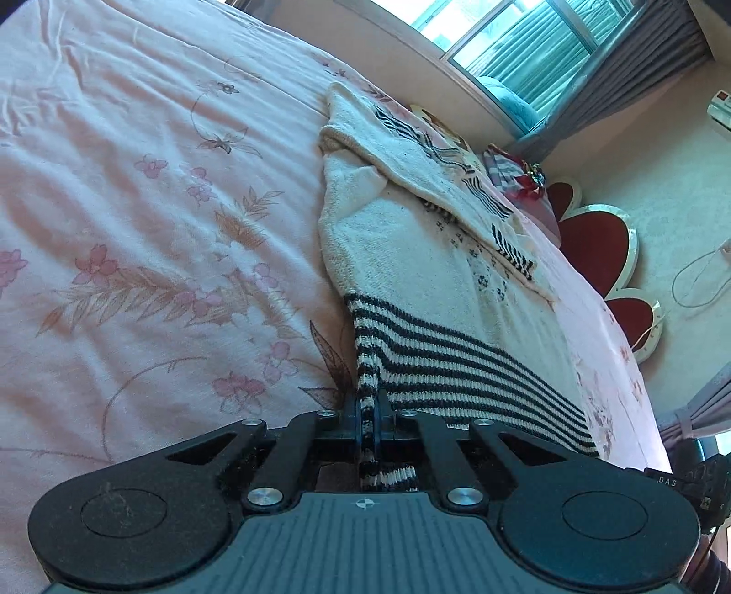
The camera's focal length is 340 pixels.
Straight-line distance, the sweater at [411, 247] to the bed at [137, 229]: 213 mm.
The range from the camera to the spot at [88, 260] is 125 mm.
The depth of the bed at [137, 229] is 151 mm.
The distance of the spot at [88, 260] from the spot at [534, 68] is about 3885 mm.
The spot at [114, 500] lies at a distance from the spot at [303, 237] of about 204 mm.
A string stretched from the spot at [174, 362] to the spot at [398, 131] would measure 439 mm.
